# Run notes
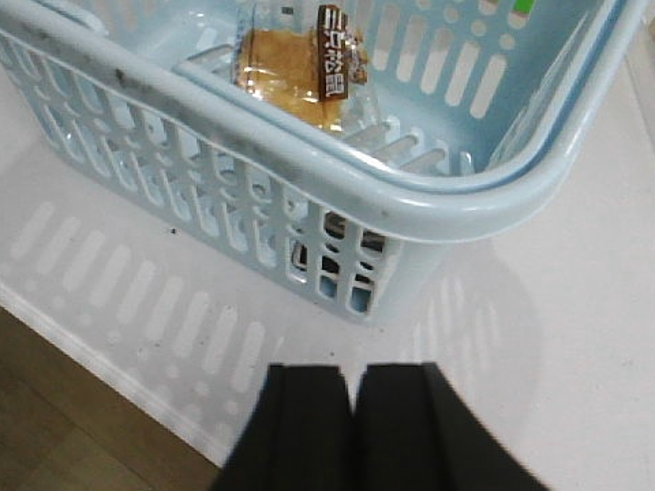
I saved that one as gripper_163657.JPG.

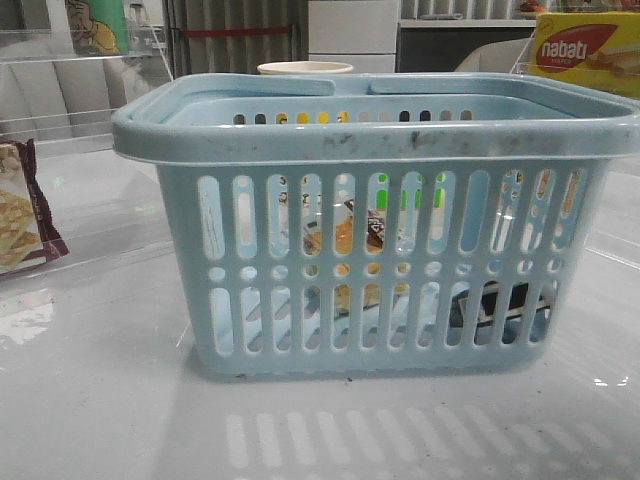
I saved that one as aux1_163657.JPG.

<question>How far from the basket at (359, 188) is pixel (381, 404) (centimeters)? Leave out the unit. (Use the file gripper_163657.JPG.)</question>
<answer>12.8</answer>
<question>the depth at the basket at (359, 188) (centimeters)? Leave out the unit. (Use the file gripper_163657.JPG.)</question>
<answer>22.5</answer>
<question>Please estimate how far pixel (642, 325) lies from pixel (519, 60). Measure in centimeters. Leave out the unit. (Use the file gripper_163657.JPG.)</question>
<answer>17.9</answer>
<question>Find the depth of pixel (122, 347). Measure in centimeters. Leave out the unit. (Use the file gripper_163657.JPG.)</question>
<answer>38.1</answer>
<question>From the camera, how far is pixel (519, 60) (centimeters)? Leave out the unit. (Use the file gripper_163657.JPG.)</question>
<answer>39.8</answer>
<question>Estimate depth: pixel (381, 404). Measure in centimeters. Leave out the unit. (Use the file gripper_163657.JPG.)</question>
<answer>10.5</answer>
